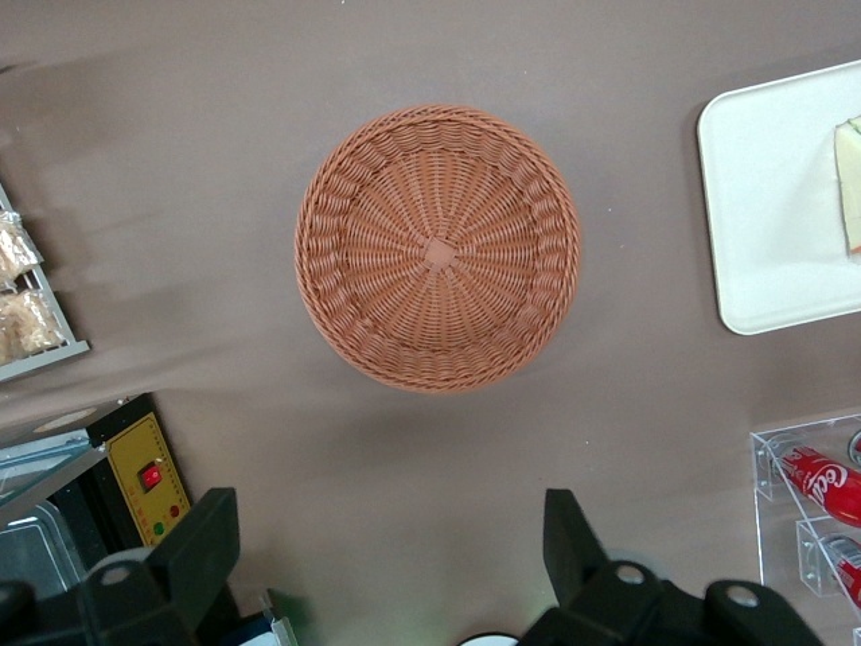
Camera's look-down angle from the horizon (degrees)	79 deg
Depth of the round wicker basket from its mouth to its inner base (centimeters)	4.3 cm
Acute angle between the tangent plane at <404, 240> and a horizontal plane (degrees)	3 deg
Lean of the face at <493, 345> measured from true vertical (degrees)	40 deg
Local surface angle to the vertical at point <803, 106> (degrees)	89 deg
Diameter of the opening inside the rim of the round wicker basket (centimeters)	27.1 cm
